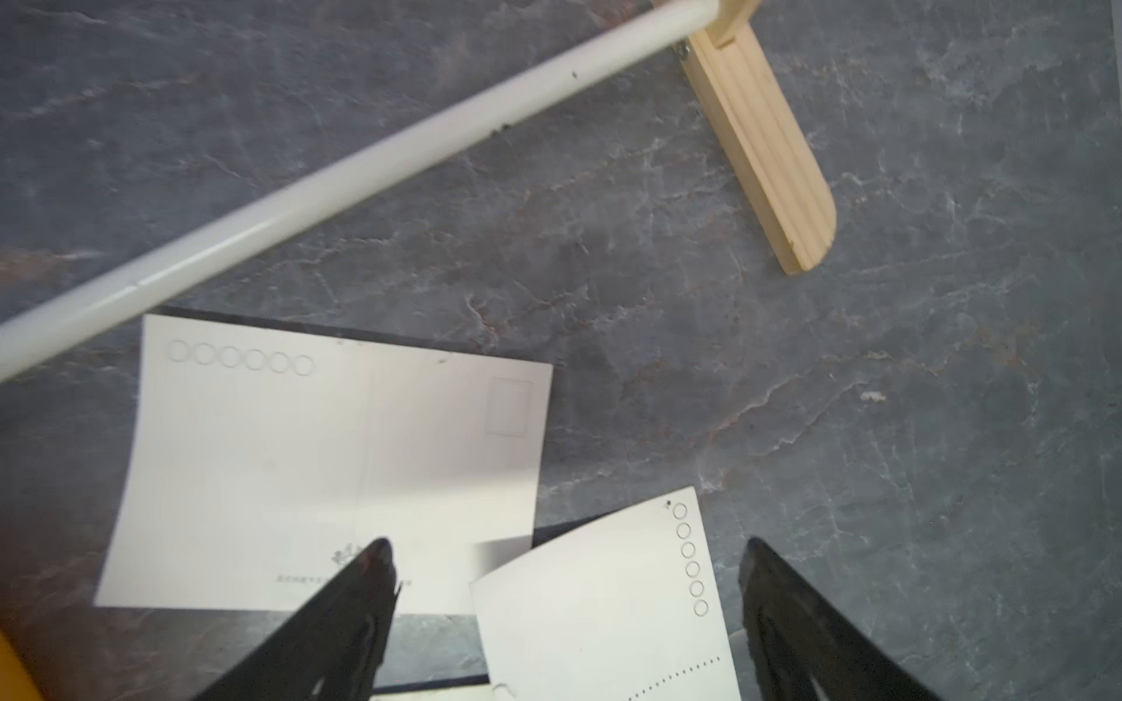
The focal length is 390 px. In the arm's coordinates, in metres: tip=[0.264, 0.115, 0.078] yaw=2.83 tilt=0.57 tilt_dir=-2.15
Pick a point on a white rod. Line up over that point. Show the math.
White rod: at (103, 302)
Going straight down, the gripper lands at: (538, 488)
Gap right in the picture ≈ -0.137 m
Gap up in the picture ≈ 0.063 m
Picture right, in the arm's axes = (cos(yaw), sin(yaw)) = (cos(2.83), sin(2.83)) = (-0.952, 0.307)
Picture up, in the arm's axes = (-sin(yaw), cos(yaw)) = (-0.307, -0.952)
Move = gap right · picture right + gap up · picture up = -0.137 · (-0.952, 0.307) + 0.063 · (-0.307, -0.952) = (0.111, -0.102) m
New position = tip + move = (0.264, 0.115) + (0.111, -0.102) = (0.375, 0.013) m
Distance to move = √(0.111² + (-0.102)²) = 0.151 m
Lined up already (within 0.02 m)? 0.151 ≥ 0.02, so no
